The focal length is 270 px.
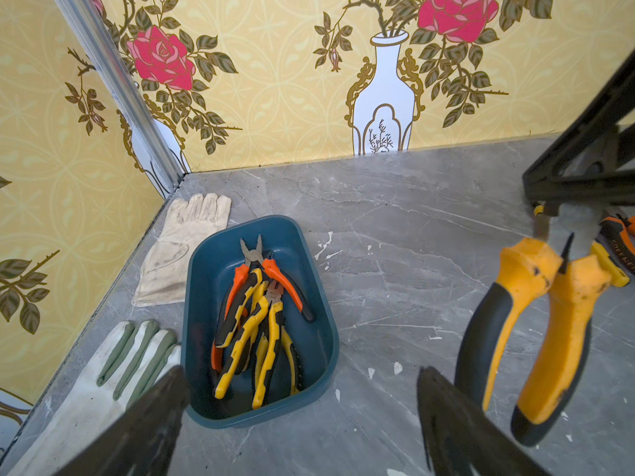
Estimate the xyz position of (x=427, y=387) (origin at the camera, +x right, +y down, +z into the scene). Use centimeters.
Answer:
(3.6, 4.7, 9.4)

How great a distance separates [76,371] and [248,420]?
0.950 feet

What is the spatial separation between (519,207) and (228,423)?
0.487 m

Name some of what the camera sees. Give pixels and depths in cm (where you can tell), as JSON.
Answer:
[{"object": "dark teal storage box", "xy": [203, 264], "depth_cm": 39.1}, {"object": "yellow-and-black pliers", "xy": [564, 331]}]

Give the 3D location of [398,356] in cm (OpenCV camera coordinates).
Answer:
(9.1, 12.6, 31.6)

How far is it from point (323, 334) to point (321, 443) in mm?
100

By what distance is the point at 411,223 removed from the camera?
448mm

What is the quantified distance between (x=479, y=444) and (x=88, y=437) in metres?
0.399

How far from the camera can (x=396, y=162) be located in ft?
1.856

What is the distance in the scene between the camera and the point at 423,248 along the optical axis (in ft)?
1.350

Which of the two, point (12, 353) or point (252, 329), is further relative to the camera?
point (12, 353)

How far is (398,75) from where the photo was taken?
1.721ft

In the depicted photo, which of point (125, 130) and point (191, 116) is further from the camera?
point (191, 116)

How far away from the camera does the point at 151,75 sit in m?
0.525

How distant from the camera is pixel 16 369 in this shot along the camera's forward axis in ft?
1.146

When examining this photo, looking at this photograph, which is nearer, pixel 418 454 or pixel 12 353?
pixel 418 454

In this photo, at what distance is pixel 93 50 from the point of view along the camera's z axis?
0.454 meters

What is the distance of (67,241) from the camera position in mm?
416
